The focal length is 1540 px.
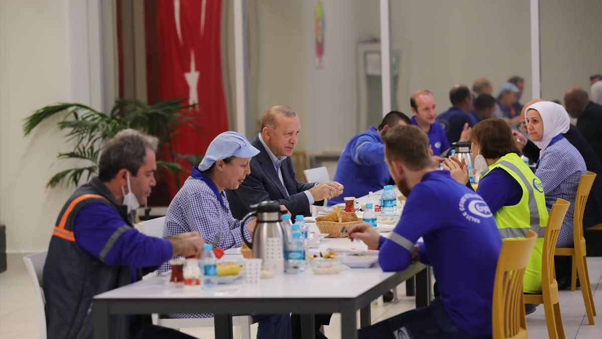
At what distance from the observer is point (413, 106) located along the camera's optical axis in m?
14.2

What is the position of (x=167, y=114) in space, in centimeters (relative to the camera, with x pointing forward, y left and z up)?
(1645, 142, 58)

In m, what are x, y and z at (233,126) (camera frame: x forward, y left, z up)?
(17.45, 0.76, 0.48)

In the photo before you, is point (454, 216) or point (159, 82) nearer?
point (454, 216)

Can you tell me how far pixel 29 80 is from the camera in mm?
16056

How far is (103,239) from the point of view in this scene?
5.11m

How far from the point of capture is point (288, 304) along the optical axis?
4.67 m

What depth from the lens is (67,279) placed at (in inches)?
204

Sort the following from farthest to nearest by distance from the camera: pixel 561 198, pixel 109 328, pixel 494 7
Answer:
pixel 494 7
pixel 561 198
pixel 109 328

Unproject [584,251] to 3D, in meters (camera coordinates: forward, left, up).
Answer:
(9.71, -1.78, -0.51)

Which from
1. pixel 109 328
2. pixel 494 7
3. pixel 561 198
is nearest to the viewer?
pixel 109 328

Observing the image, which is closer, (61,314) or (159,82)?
(61,314)

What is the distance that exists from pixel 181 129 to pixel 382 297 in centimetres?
678

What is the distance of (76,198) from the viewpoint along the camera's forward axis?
523 cm

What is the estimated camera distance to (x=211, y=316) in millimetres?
6658

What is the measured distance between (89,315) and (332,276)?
2.74ft

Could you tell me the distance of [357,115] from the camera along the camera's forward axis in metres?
16.7

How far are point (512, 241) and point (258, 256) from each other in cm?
100

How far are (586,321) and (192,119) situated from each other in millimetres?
8338

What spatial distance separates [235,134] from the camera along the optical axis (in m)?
6.80

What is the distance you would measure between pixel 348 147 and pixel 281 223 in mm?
5770

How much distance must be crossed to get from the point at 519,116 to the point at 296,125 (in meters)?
7.48

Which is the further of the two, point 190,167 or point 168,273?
point 190,167
